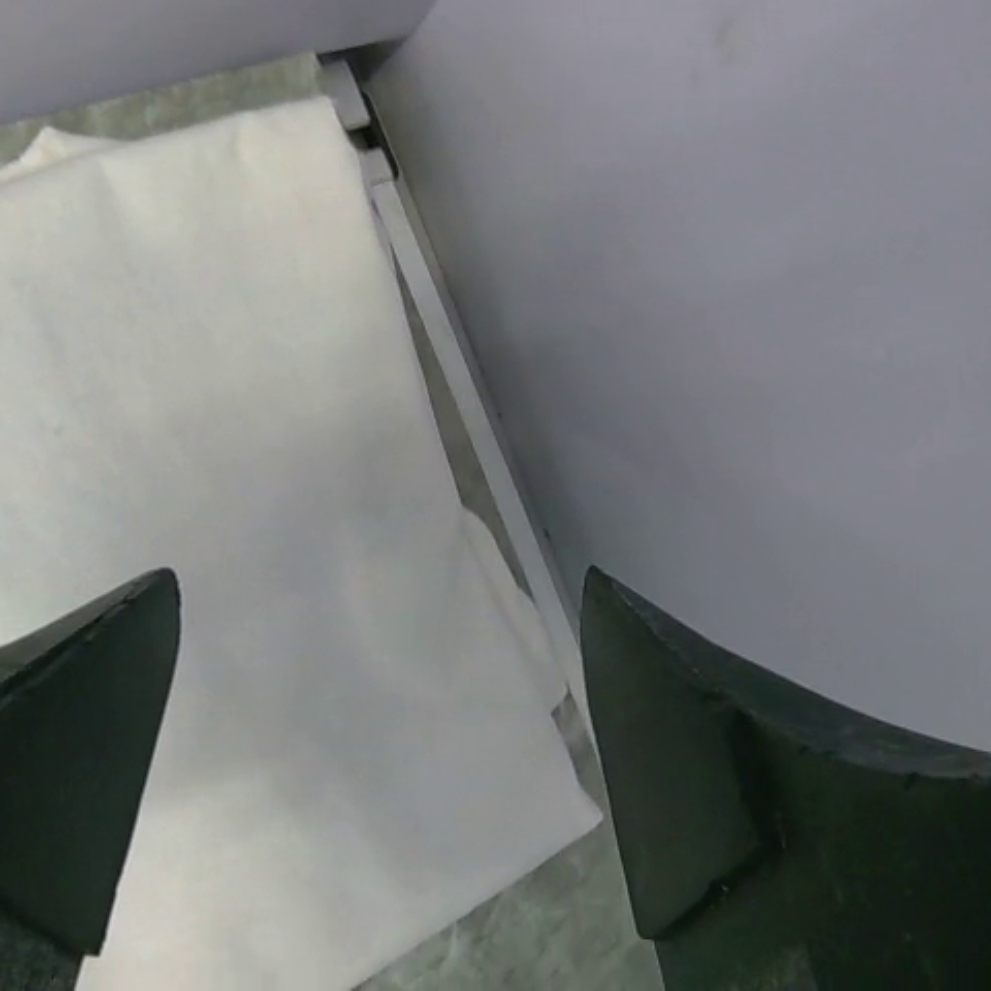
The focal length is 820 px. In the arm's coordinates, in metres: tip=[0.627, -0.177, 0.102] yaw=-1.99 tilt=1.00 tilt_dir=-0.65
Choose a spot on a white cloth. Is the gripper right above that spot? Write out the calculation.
White cloth: pixel (114, 362)
Spot straight below the gripper: (289, 580)
Offset right in the picture ≈ -0.047 m
Offset up in the picture ≈ 0.057 m
Picture right, in the arm's axes = (cos(yaw), sin(yaw)) = (cos(-1.99), sin(-1.99)) = (-0.407, -0.913)
Picture up, in the arm's axes = (-sin(yaw), cos(yaw)) = (0.913, -0.407)
Move = offset right · picture right + offset up · picture up = -0.047 · (-0.407, -0.913) + 0.057 · (0.913, -0.407) = (0.071, 0.020) m
New position = tip + move = (0.627, -0.177) + (0.071, 0.020) = (0.698, -0.157) m
Distance to move = √(0.071² + 0.020²) = 0.074 m
Lined up (within 0.02 m)? 0.074 ≥ 0.02, so no
